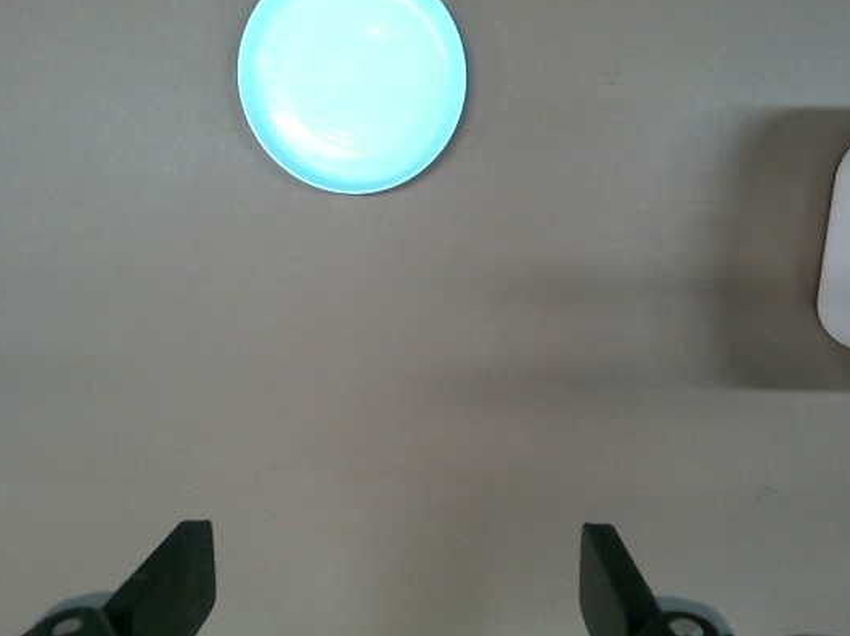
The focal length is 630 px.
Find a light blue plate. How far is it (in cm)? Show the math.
Location: (351, 58)
Edges: (238, 74), (465, 74)
Span in the image = 465 - 238 = 227 px
Actual span: about 18.4 cm
Depth = focal length * actual span / span in the image = 630 * 18.4 / 227 = 51.1 cm
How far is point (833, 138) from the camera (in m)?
0.548
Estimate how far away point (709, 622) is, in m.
0.108
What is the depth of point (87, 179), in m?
0.528
